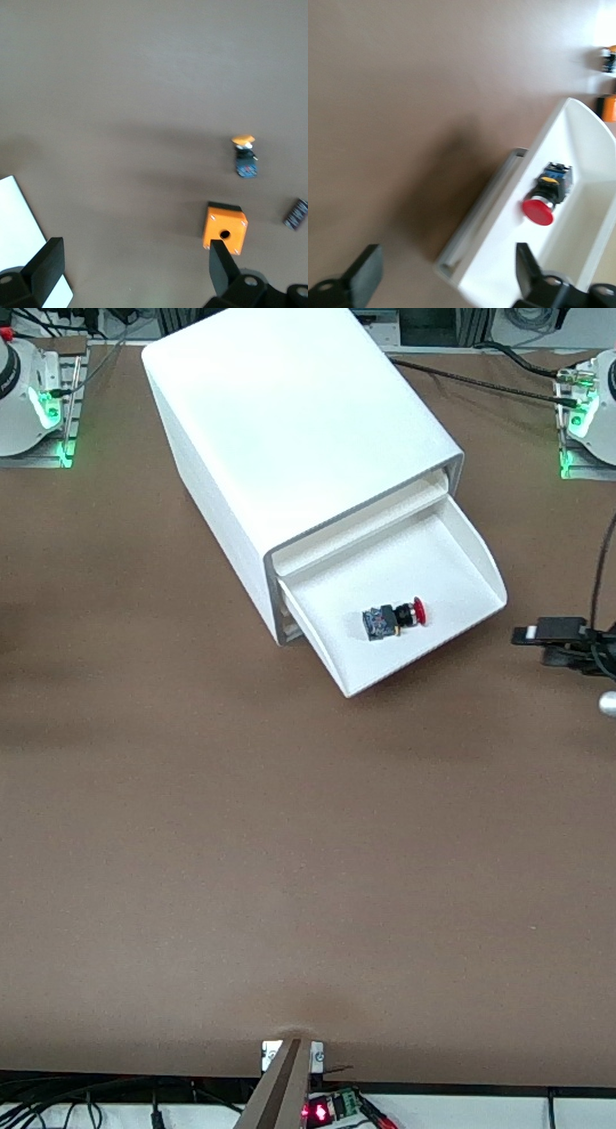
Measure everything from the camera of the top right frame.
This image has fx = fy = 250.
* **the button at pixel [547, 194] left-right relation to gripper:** right
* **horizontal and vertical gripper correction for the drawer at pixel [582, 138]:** right by 7.7 in, up by 2.8 in
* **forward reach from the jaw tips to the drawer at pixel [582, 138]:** 9.3 in
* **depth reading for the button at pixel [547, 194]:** 12.9 in
